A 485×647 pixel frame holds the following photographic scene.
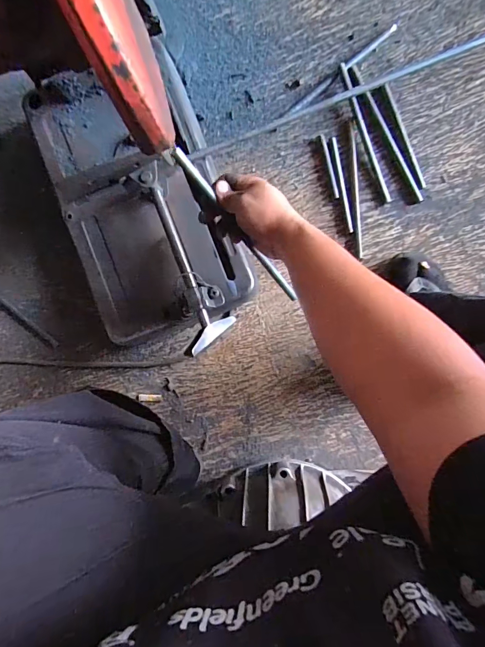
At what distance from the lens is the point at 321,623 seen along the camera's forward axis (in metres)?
0.17

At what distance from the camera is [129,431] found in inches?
19.84

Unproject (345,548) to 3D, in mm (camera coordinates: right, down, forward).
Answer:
(58, 128, 212)

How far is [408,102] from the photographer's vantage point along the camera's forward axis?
0.64 metres

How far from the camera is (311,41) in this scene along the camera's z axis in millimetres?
650

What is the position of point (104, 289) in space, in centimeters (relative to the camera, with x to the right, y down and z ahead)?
(-22.4, -5.6, 60.8)

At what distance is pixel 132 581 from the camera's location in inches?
11.88

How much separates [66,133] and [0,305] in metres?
0.33

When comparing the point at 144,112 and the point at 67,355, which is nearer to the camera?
the point at 144,112

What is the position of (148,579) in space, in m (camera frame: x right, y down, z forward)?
(-0.077, 0.210, 0.307)

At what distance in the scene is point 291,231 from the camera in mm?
395

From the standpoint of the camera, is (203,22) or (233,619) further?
(203,22)

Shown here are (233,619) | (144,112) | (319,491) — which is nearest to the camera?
(233,619)

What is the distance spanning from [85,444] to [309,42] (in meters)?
0.73

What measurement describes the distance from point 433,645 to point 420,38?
0.81m

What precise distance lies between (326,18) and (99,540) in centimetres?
82.5

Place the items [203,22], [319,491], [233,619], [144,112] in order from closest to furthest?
[233,619], [144,112], [319,491], [203,22]

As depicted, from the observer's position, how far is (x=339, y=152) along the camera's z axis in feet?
2.09

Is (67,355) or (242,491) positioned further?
(67,355)

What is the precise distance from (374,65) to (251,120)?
0.739ft

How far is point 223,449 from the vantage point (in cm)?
66.4

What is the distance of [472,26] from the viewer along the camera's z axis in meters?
0.63

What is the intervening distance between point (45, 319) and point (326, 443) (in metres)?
0.55
